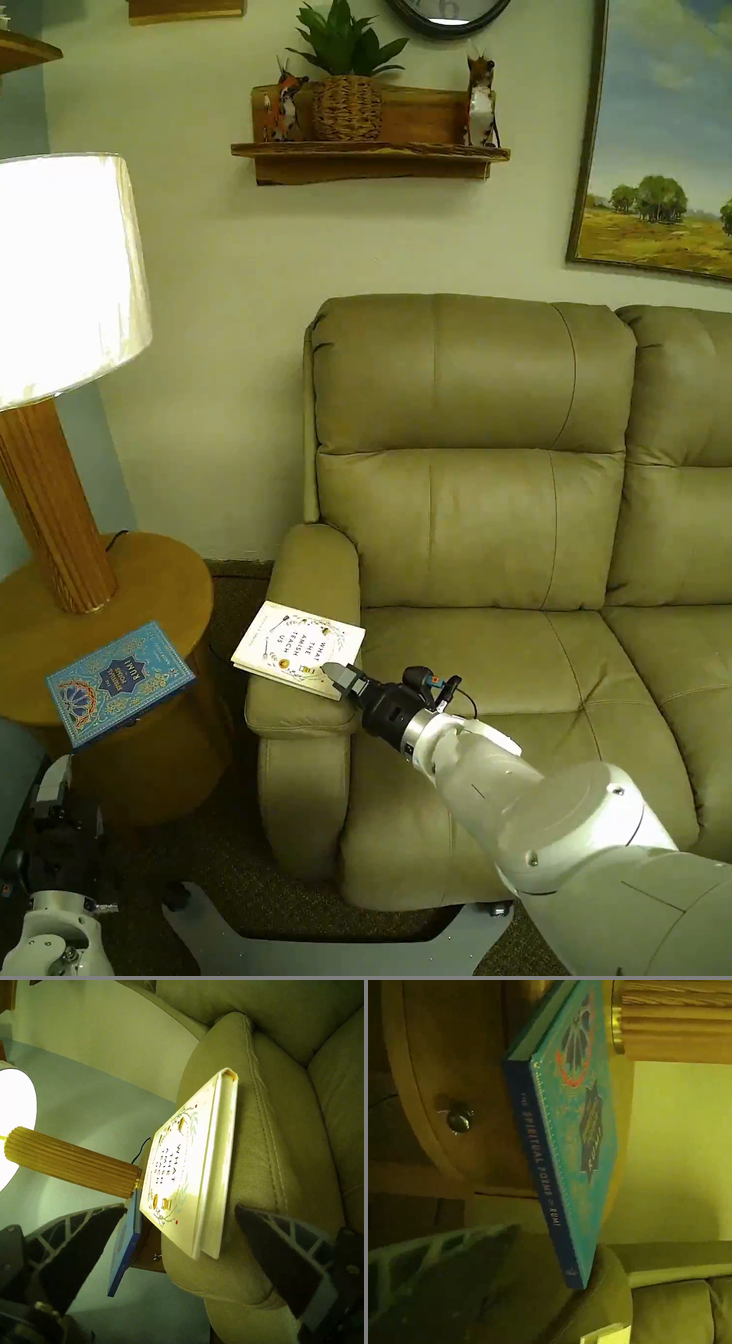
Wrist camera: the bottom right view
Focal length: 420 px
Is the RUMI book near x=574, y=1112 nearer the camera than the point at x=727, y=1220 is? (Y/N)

Y

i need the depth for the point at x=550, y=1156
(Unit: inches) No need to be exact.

~9 inches

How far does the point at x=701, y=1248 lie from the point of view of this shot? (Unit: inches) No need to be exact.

~36 inches

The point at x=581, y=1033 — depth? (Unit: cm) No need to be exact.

~26 centimeters

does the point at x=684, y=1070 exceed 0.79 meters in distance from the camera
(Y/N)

Y

